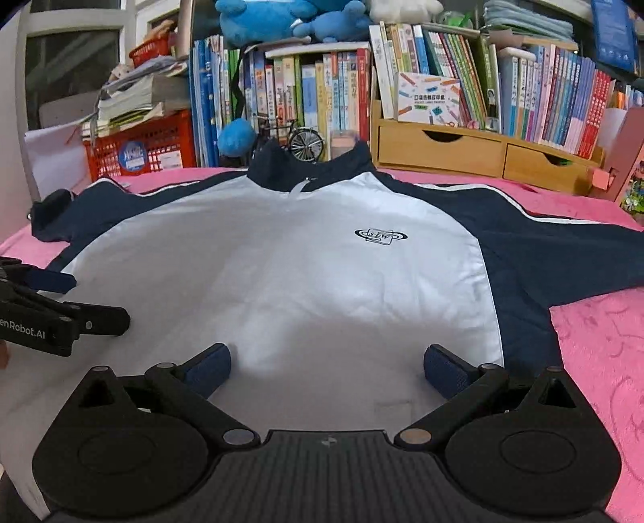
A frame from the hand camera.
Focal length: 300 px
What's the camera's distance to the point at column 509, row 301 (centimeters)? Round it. 17
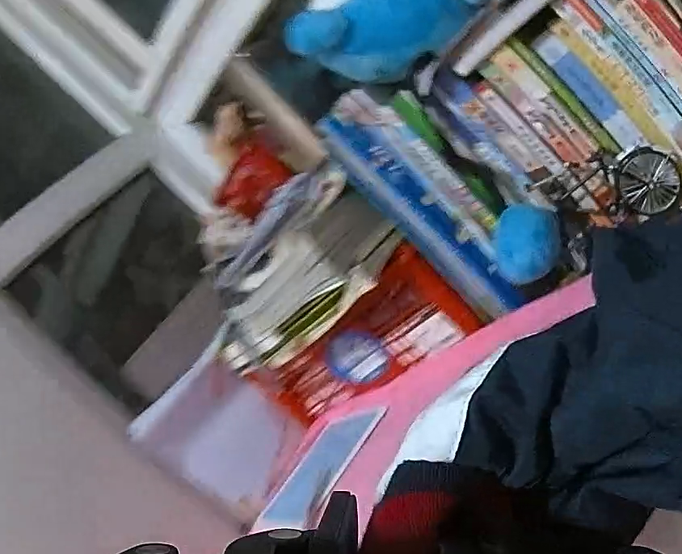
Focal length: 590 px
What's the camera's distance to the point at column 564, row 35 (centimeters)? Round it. 50
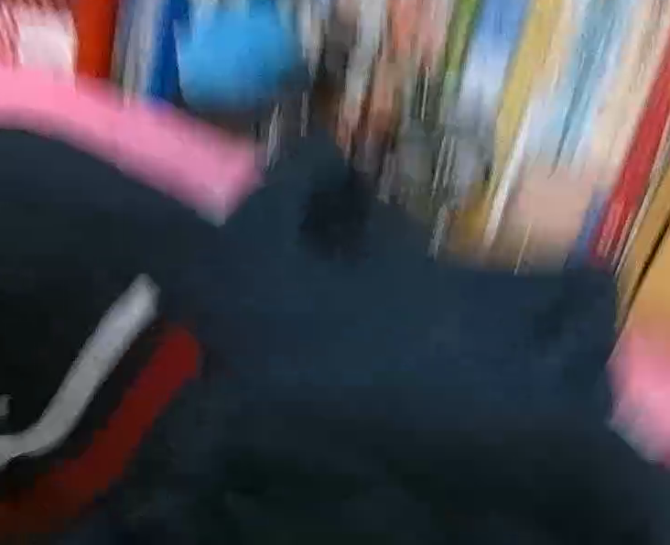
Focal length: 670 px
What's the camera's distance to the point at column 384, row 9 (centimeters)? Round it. 40
